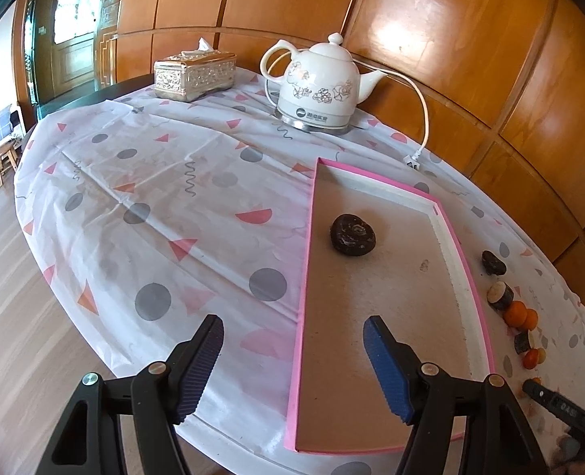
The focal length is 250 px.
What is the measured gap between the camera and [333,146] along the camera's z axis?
0.373 m

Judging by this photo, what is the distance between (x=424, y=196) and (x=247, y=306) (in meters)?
0.281

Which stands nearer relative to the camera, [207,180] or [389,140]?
[207,180]

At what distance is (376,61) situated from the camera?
41.9 cm

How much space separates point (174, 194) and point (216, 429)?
0.227 m

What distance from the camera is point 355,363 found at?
16.6 cm

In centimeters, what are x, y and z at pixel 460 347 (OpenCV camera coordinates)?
(17.2, 10.9, 19.1)

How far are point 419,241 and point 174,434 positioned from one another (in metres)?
0.308

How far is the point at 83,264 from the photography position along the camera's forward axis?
0.171m

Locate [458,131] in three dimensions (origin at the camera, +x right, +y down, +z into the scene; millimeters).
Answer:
(358, -236, 414)

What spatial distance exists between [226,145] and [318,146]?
0.136m

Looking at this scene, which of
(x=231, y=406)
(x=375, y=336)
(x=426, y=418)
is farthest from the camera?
(x=231, y=406)

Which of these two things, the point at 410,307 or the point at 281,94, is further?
the point at 281,94

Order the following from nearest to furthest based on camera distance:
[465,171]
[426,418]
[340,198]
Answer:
[426,418]
[340,198]
[465,171]

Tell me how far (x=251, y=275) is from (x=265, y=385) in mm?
90

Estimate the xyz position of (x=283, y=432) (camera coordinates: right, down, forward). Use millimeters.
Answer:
(-6, 131, 129)

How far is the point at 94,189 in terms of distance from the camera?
0.733ft

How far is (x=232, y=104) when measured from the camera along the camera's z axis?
1.480 feet

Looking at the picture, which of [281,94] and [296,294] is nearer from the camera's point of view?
[296,294]

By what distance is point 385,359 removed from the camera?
0.268 ft

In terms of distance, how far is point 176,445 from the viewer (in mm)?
39

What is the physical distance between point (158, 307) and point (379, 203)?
28.0 cm

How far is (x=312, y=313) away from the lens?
187 millimetres
